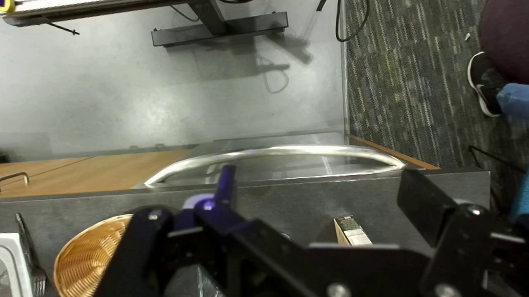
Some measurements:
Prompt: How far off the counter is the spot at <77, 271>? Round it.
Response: It's 3 centimeters up.

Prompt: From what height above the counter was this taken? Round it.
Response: It's 55 centimeters up.

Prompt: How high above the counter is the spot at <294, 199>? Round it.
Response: It's 0 centimeters up.

